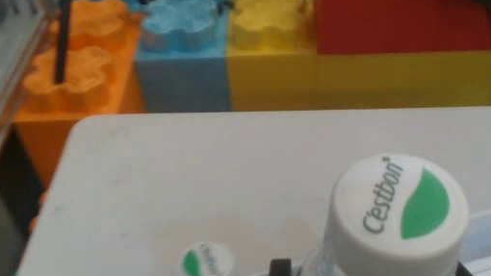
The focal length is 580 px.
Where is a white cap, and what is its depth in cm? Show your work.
Location: (400, 211)
Opposite edges: (331, 207), (460, 240)
Apparent size = √((460 - 331)² + (240 - 207)²) = 133 px
Real size ≈ 3.1 cm
Depth = focal length · real size / apparent size = 580 · 3.1 / 133 = 13.5 cm
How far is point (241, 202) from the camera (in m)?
0.58
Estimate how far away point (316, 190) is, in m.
0.59
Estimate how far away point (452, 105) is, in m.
0.97
